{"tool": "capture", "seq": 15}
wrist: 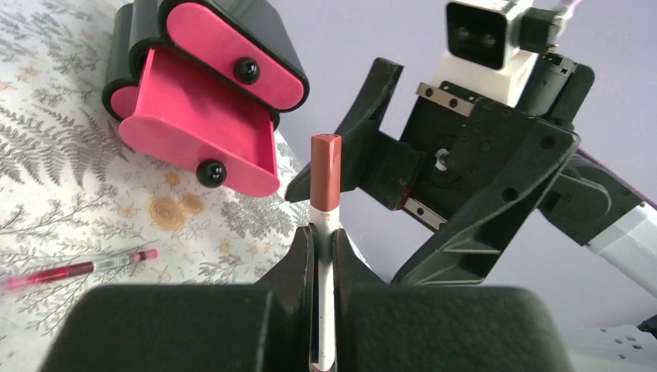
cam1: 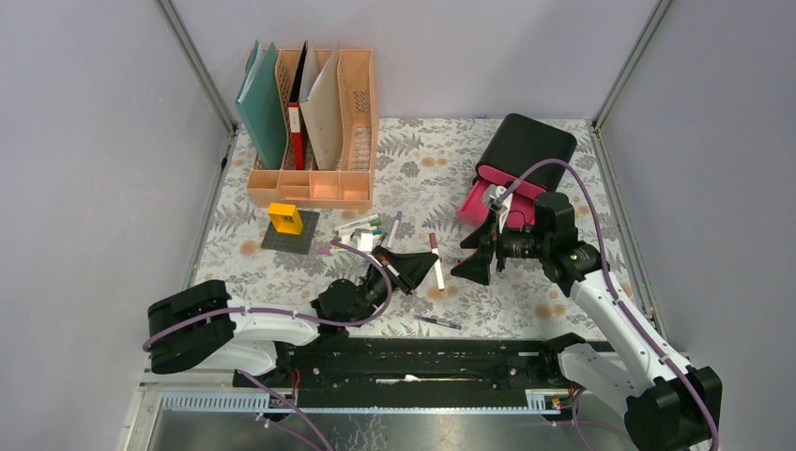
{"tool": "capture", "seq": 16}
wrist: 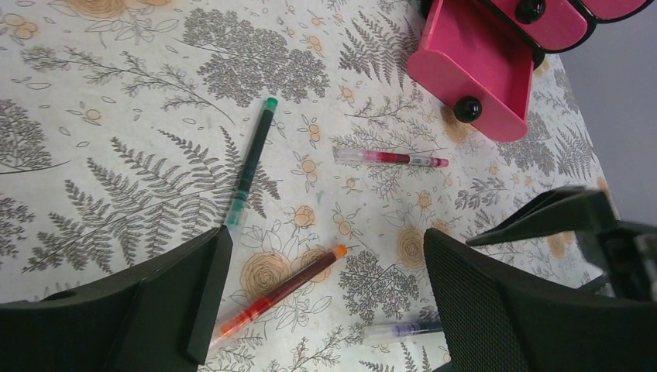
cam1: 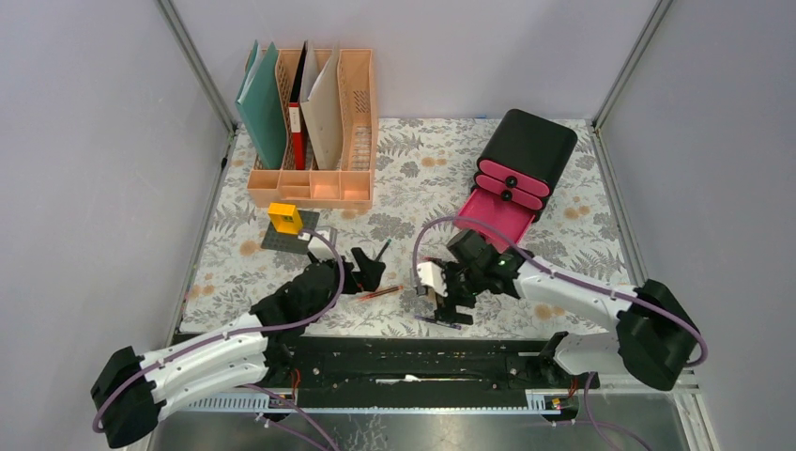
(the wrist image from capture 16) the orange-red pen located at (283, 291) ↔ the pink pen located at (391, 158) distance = 6.4 inches
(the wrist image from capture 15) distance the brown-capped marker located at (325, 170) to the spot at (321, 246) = 1.3 inches
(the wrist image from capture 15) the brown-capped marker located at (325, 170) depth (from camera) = 5.3 inches
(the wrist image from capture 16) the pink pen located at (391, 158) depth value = 12.8 inches
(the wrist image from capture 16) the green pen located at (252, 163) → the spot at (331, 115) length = 3.8 inches
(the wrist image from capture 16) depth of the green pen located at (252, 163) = 9.9 inches
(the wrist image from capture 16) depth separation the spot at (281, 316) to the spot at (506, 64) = 9.1 inches
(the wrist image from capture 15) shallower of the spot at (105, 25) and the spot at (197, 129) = the spot at (197, 129)
